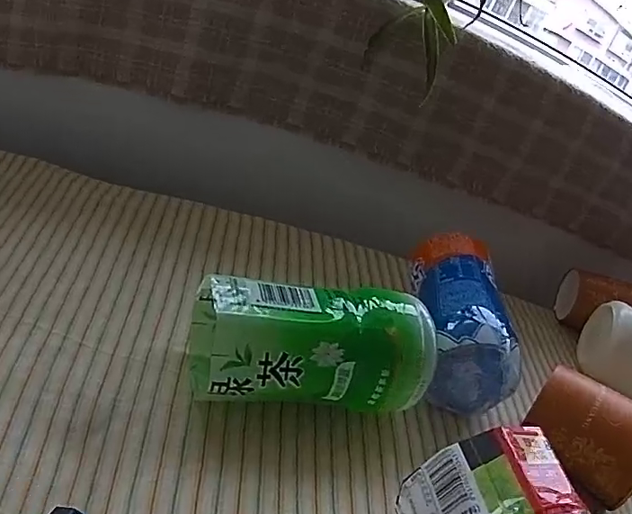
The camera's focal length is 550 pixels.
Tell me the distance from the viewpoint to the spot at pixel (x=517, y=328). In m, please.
Close to 0.443 m.

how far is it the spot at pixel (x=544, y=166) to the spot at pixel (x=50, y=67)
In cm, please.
The distance is about 42.3 cm.

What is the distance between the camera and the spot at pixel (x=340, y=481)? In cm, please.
Around 25.2 cm.

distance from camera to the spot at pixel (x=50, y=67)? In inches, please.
Its depth is about 15.4 in.

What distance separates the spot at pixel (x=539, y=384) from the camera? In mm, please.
That's 388 mm.

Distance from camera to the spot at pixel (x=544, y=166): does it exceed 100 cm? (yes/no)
no

